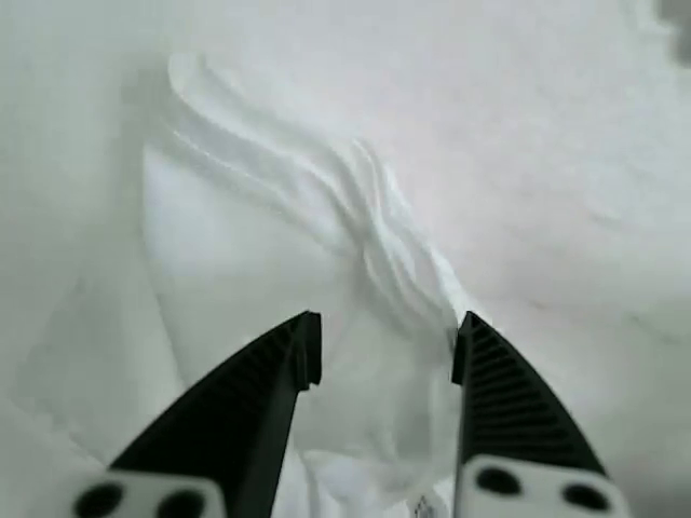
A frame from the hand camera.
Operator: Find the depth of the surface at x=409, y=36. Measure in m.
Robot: 0.172 meters from the camera.
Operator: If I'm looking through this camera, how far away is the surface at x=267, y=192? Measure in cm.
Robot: About 19.1 centimeters.
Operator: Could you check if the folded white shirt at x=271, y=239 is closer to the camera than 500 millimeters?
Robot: Yep
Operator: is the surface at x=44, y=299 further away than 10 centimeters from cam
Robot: Yep
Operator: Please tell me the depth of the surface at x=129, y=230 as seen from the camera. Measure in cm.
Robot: 19.5 centimeters from the camera.
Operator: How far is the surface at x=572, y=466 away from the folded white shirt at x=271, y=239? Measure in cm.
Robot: They're about 14.1 centimeters apart.
